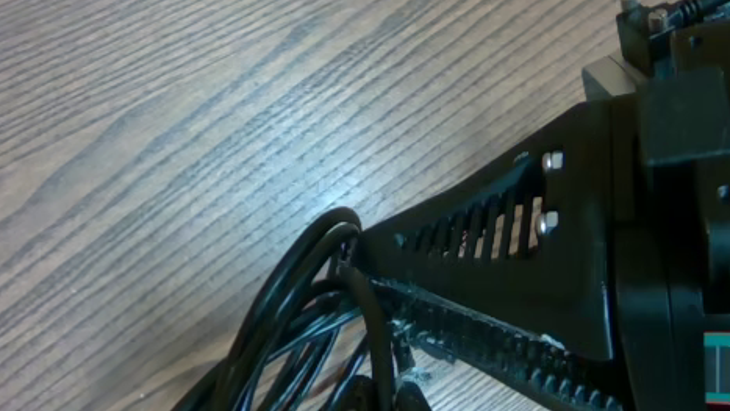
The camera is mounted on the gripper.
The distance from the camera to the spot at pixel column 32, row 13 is 25.9 cm.
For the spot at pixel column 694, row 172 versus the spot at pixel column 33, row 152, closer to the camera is the spot at pixel column 694, row 172.
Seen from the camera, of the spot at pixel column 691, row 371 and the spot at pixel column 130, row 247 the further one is the spot at pixel column 130, row 247.
